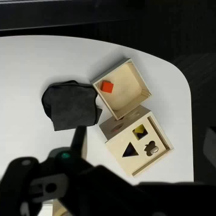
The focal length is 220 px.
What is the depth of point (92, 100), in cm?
65.7
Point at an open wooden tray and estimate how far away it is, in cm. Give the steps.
Pixel: (126, 87)
Edges: (109, 69), (135, 108)
Span in the image = √((135 − 109)² + (108 − 69)²) = 47 px
True span ≈ 13.9 cm
Distance from the camera = focal length × true span ÷ span in the image = 220 × 13.9 ÷ 47 = 65.1 cm
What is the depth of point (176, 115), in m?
0.75
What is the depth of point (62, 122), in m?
0.64
